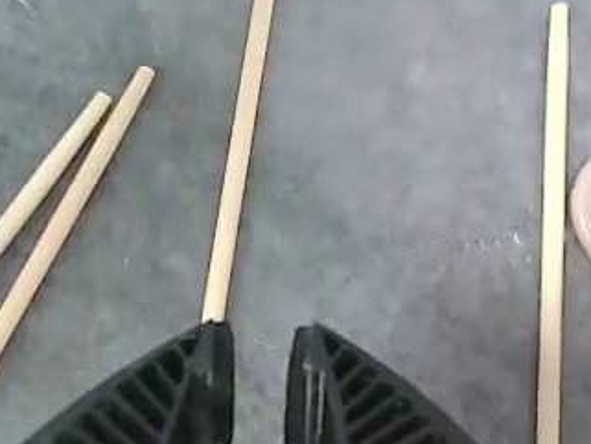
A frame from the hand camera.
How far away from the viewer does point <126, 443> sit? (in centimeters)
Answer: 10.1 cm.
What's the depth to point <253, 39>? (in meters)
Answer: 0.231 m.
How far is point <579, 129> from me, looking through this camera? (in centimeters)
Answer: 23.6 cm.
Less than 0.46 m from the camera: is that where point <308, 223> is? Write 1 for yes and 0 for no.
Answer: 1
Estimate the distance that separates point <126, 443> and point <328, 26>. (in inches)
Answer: 6.3 in.
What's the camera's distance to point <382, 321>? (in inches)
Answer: 8.8 in.
